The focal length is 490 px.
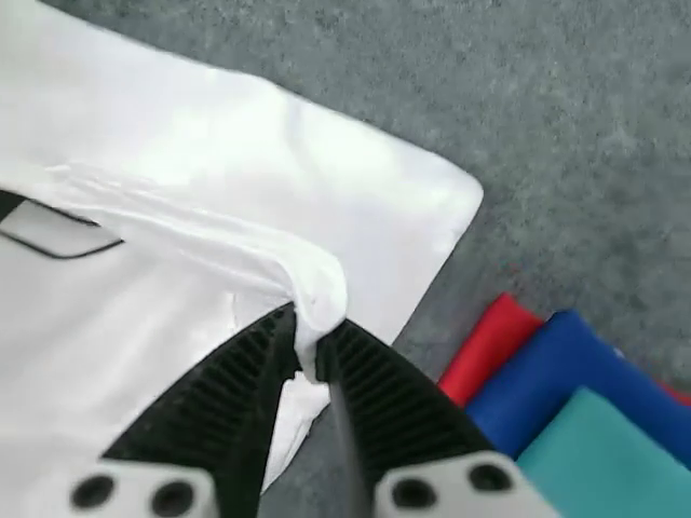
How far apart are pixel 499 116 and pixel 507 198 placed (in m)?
0.039

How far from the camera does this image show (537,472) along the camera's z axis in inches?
7.56

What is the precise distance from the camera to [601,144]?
243 millimetres

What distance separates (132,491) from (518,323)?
0.197m

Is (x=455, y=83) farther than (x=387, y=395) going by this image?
Yes

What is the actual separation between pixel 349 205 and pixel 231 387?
13.2cm

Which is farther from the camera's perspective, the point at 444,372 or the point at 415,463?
the point at 444,372

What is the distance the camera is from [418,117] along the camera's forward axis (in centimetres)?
23.0

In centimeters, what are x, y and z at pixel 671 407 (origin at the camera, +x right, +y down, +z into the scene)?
(13.9, 6.5, 20.5)

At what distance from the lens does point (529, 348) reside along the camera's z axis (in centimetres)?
22.0

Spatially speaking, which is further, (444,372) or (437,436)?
(444,372)

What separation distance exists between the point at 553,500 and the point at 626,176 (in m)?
0.158

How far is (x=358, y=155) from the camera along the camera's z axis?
21.9 cm

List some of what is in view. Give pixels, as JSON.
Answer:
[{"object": "shirt", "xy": [162, 215]}]

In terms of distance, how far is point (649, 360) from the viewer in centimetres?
26.4

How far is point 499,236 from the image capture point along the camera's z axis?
24.3cm

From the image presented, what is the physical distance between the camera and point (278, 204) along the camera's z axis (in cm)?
21.0

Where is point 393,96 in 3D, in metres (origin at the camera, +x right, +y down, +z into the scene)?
(0.025, -0.072, 0.227)
